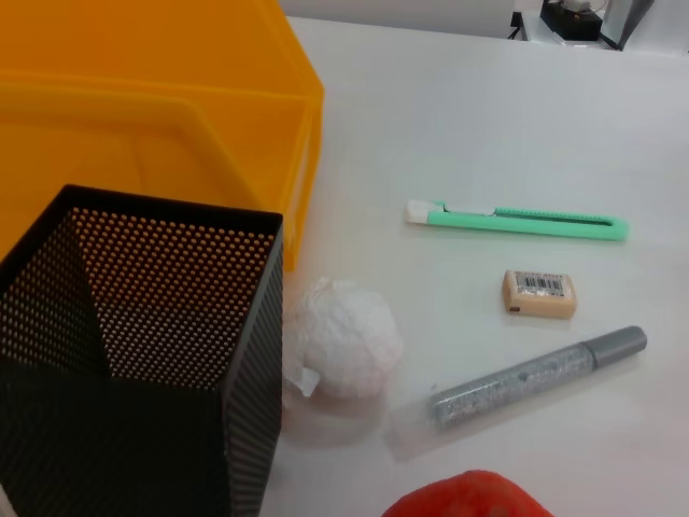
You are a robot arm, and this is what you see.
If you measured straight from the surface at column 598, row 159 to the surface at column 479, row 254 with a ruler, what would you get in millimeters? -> about 141mm
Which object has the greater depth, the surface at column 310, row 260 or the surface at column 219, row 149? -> the surface at column 310, row 260
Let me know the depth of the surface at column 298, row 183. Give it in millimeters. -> about 322mm
